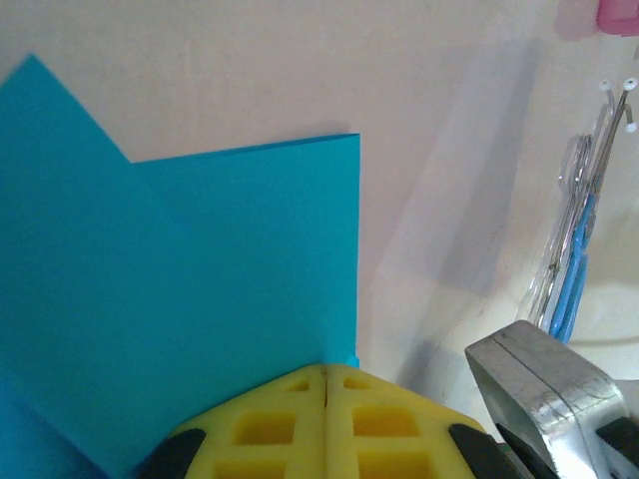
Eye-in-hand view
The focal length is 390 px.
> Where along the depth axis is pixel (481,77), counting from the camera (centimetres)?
13.4cm
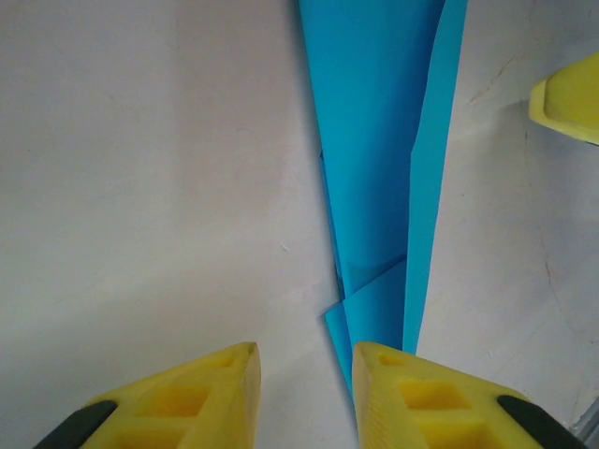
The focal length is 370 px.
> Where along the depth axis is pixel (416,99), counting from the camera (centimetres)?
12.8cm
